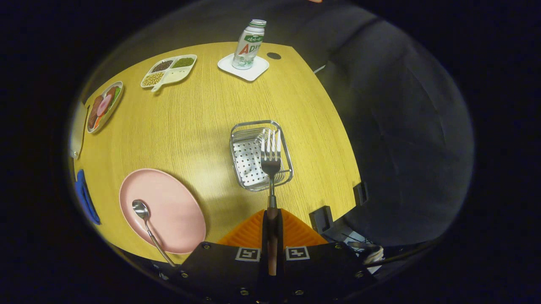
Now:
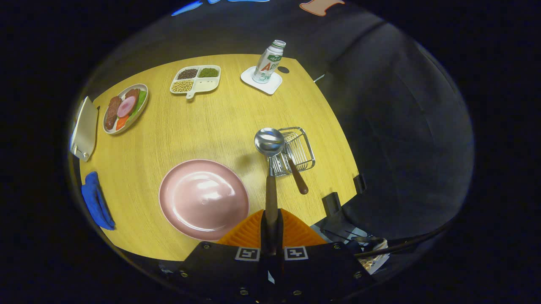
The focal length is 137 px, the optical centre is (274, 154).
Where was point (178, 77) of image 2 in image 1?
[152, 71]
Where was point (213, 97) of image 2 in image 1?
[181, 88]
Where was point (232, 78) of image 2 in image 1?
[208, 66]
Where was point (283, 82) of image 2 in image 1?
[270, 68]
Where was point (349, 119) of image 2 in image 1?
[352, 116]
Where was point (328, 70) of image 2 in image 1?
[329, 60]
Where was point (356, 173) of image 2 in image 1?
[358, 180]
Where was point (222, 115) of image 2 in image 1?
[186, 108]
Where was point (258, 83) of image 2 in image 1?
[237, 70]
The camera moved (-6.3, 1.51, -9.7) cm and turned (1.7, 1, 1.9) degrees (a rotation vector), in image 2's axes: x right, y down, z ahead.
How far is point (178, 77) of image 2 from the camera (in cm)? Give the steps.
In image 1: (152, 71)
Lens distortion: too large to triangulate
Estimated depth ≈ 29.2 cm
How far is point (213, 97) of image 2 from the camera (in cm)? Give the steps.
In image 1: (181, 88)
Lens distortion: too large to triangulate
Estimated depth ≈ 34.1 cm
